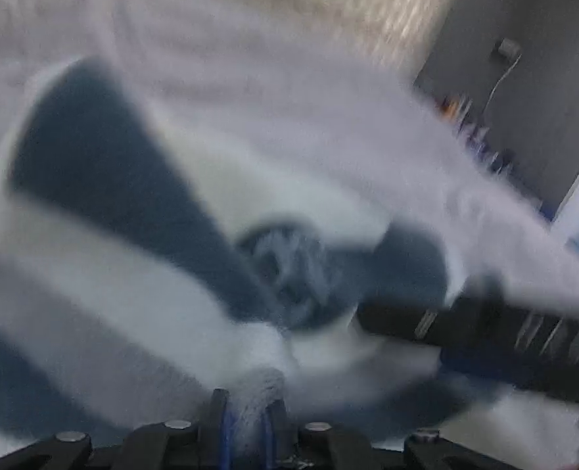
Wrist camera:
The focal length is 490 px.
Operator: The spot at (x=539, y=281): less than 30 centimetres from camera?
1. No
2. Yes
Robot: 1
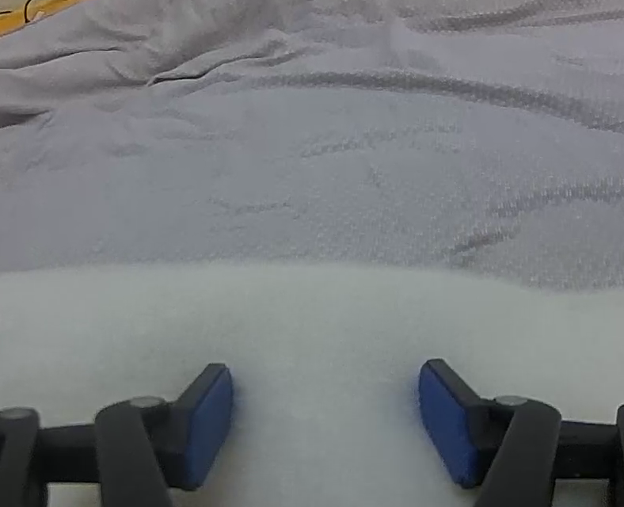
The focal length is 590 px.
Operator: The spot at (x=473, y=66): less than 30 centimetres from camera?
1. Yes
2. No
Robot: 2
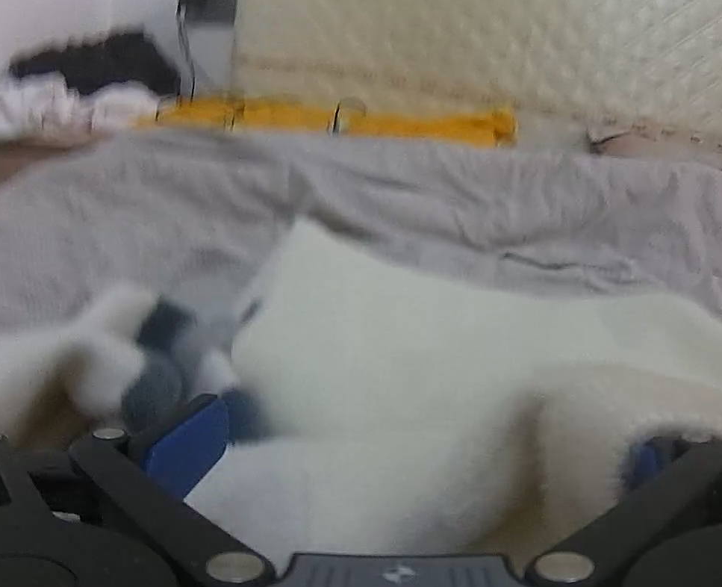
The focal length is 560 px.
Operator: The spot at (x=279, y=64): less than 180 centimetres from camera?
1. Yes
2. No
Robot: 1
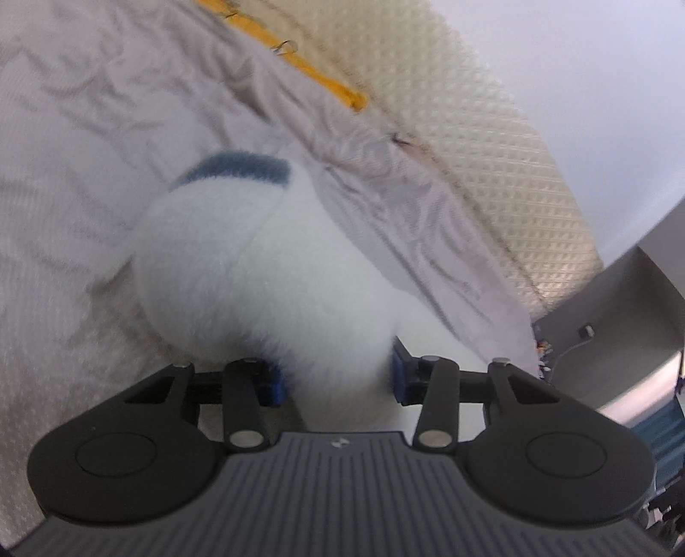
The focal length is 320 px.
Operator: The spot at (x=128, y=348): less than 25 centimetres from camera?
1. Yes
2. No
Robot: 1
